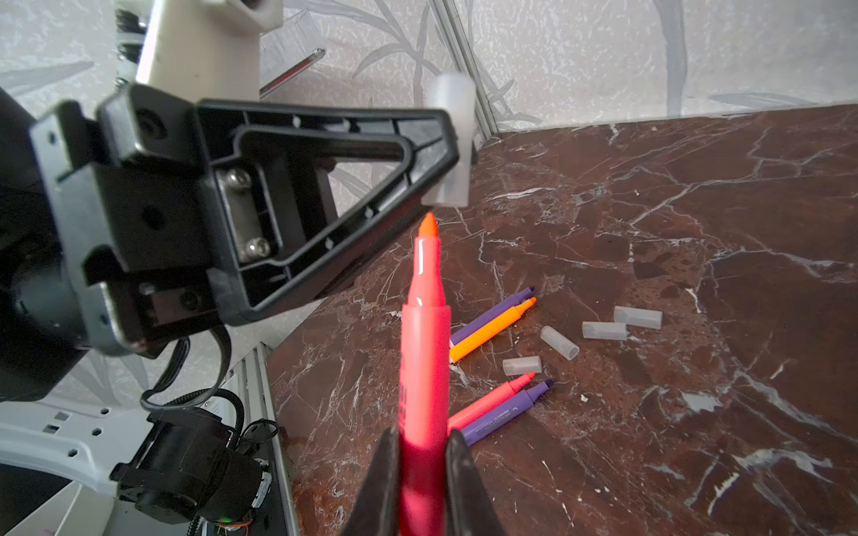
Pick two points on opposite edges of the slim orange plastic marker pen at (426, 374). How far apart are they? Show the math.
Real size ~ 1.3 cm
Opposite edges: (400, 373), (448, 375)
Size in the image = sqrt((448 - 400)**2 + (375 - 373)**2) = 48 px
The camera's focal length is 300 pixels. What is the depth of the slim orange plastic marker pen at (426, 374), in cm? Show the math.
Depth = focal length * real size / size in the image = 300 * 1.3 / 48 = 8.1 cm
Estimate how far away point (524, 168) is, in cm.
57.0
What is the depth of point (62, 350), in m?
0.139
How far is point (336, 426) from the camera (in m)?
0.393
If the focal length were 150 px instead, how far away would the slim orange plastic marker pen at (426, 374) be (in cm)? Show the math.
Depth = focal length * real size / size in the image = 150 * 1.3 / 48 = 4.1 cm
